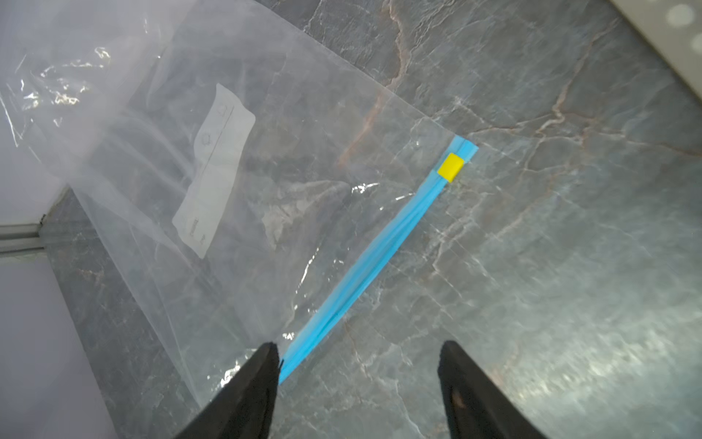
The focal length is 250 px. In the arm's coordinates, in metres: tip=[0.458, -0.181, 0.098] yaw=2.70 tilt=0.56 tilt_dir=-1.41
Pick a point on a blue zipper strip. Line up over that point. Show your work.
Blue zipper strip: pixel (376, 255)
Spot straight below the gripper: (393, 291)
Gap right in the image ≈ -0.010 m
Gap up in the image ≈ 0.024 m
Image right, in the arm's axes = (cos(yaw), sin(yaw)) = (cos(2.70), sin(2.70)) = (-0.904, 0.427)
Image up, in the arm's axes = (-sin(yaw), cos(yaw)) = (-0.427, -0.904)
Move = gap right × image right + gap up × image up = -0.010 × (-0.904, 0.427) + 0.024 × (-0.427, -0.904) = (-0.001, -0.026) m
Target = tip + move = (0.458, -0.181) + (-0.001, -0.026) = (0.457, -0.207) m
Length of the move = √((-0.001)² + (-0.026)²) = 0.026 m
Lined up to begin with (within 0.02 m)? 0.026 ≥ 0.02, so no
